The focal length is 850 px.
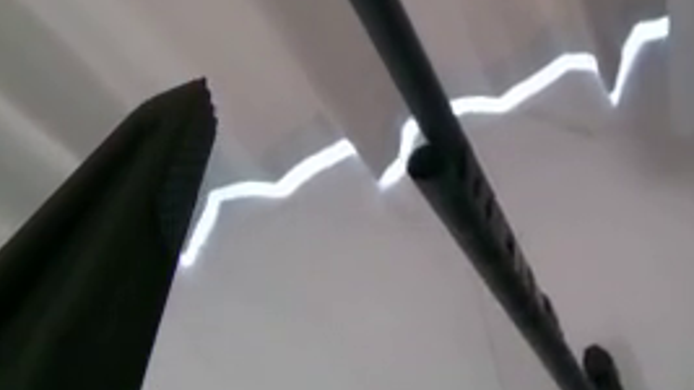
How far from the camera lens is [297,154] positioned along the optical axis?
153.9 centimetres

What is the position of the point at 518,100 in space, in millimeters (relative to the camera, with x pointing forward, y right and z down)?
(1444, 301, -164)

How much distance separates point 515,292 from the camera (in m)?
0.553

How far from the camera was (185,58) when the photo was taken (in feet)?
4.356

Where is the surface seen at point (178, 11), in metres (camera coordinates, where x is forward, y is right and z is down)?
(1.254, -0.240, -0.267)

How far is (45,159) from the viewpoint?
1409mm

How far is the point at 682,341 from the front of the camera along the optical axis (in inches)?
43.94

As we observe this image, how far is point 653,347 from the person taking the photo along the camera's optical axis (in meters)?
1.129

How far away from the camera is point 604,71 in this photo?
1.379 m

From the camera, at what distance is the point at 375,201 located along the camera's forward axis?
1.470 m

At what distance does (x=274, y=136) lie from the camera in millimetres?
1499

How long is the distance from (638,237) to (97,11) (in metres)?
0.849

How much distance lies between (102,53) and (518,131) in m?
0.669

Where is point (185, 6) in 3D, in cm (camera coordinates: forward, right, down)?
(124.6, -22.8, -27.3)
